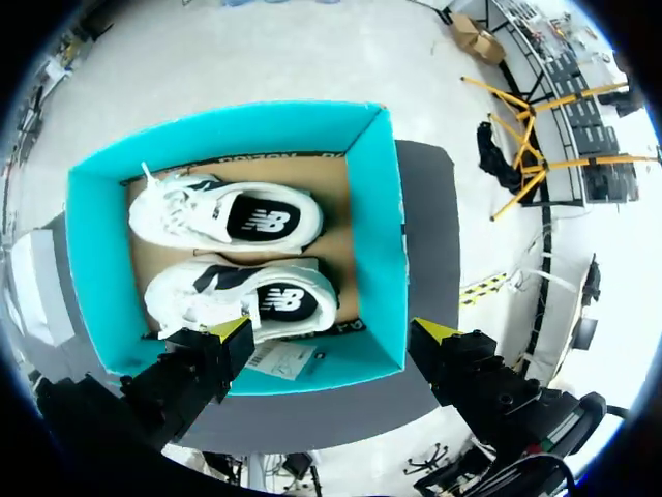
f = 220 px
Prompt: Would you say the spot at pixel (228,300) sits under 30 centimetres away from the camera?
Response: Yes

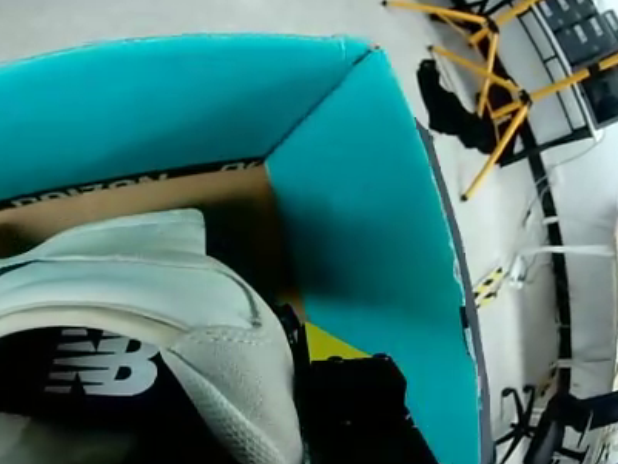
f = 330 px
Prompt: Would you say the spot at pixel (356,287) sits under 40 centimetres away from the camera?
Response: Yes

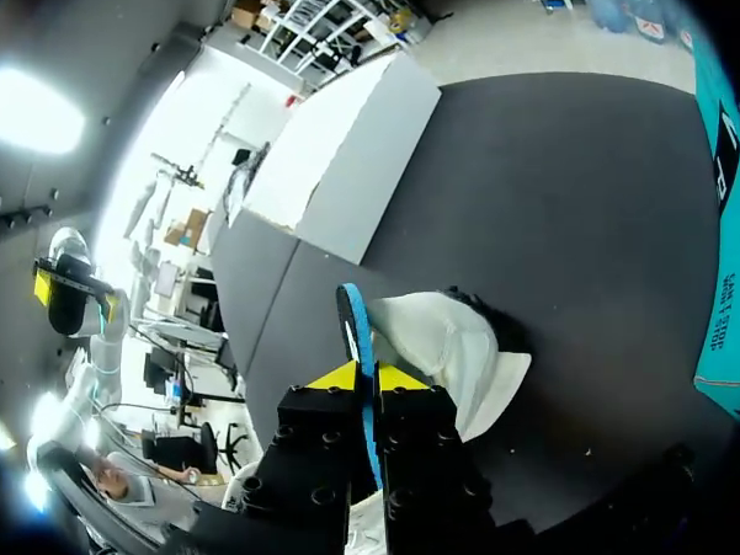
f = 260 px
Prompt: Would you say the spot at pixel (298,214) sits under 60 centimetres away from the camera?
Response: Yes

